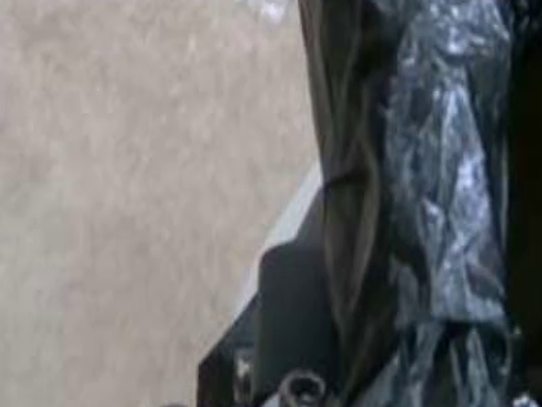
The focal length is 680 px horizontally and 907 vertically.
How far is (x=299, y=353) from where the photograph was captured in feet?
0.36

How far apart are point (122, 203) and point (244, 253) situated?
0.09m

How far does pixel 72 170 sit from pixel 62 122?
31 mm

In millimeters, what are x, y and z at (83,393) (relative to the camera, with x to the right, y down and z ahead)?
(-120, 92, 435)

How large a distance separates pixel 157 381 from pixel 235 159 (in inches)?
5.71

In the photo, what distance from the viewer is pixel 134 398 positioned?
1.447ft

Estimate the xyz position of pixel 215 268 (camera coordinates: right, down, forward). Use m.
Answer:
(-0.039, 0.035, 0.489)

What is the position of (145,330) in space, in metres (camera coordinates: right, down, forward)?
(-0.084, 0.065, 0.460)

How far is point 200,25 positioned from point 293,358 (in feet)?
1.55

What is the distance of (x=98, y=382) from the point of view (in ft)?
1.44

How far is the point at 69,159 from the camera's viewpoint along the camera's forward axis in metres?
0.49

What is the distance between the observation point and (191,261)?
1.593ft

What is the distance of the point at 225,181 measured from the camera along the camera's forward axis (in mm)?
516

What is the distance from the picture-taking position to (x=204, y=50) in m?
0.55

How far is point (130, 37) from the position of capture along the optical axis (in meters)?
0.54

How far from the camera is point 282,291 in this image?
0.394 feet
